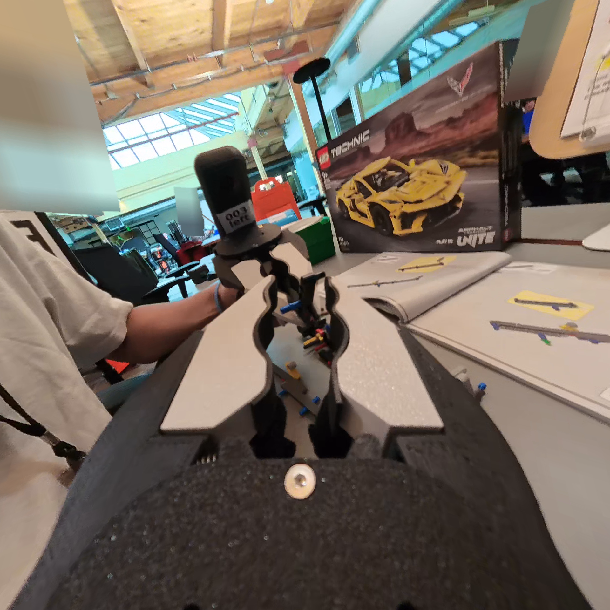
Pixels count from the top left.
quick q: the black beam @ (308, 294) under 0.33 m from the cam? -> Yes
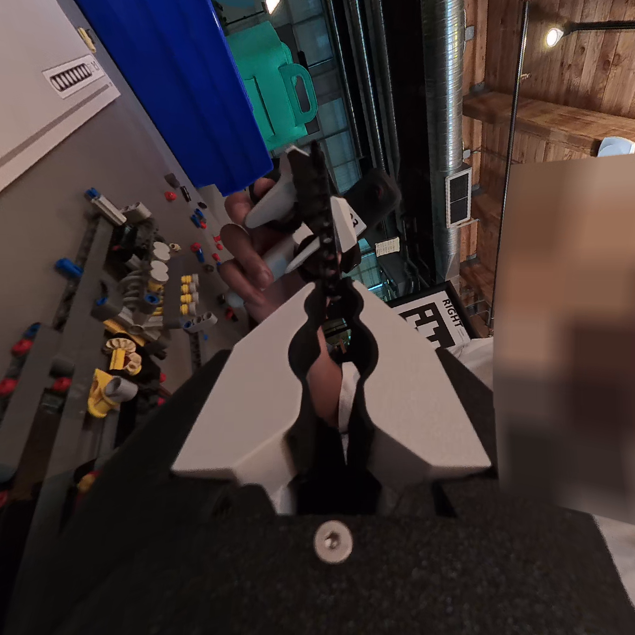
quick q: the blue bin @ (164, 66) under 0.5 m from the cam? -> Yes
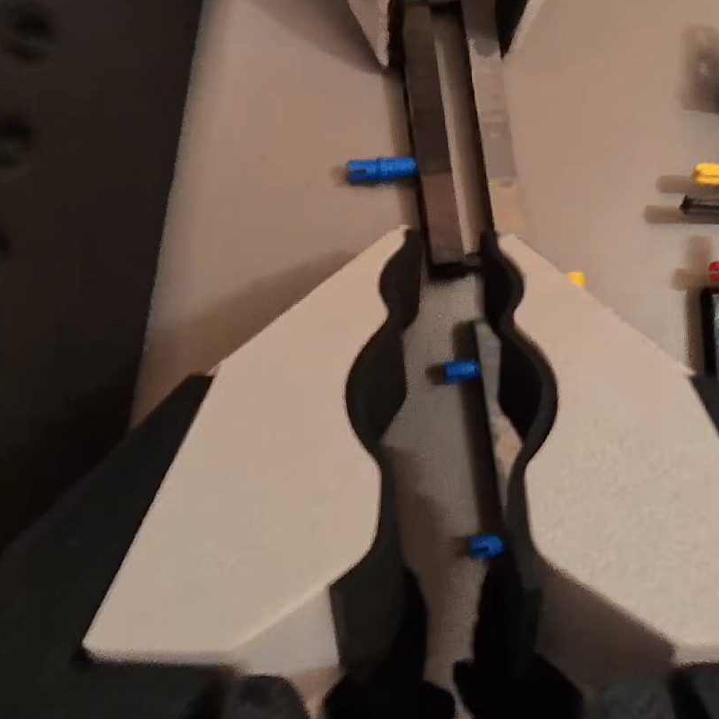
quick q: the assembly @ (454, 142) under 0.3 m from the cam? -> Yes
